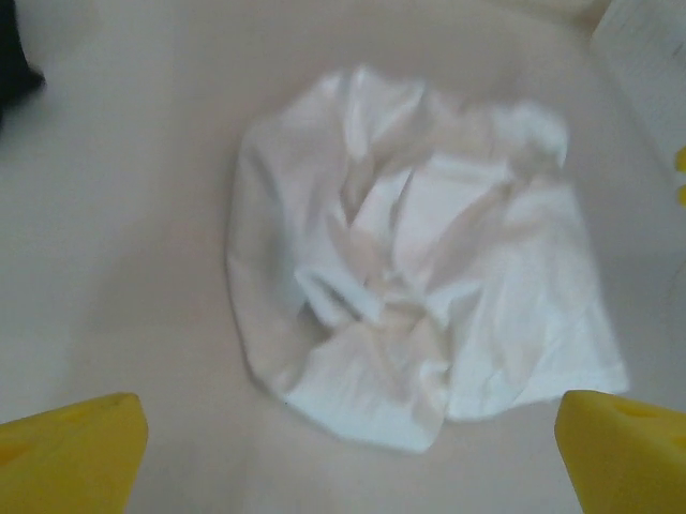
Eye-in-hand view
### What distance is point <570, 163> from the camera at? (in cm) Round it. Return JSON.
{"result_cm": 48}

### Could you estimate how far point <622, 79> is from the camera? (in cm) Round it. Return JSON.
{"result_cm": 58}

### Could you estimate how far point <255, 274> is from the camera? (in cm) Round it. Return JSON.
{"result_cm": 29}

### How far is it from point <493, 42> over to point <255, 274>? (in cm) Round it. Return JSON.
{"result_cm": 45}

### Q: distance between point <219, 99> and point <4, 159>? (in cm) Round it. Return JSON.
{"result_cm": 15}

### I need to know which is nearer the camera, point <33, 350> or point <493, 42>. Return JSON.
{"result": "point <33, 350>"}

### What distance is point <4, 159> from the camera at? (in cm) Round it. Return JSON.
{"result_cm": 26}

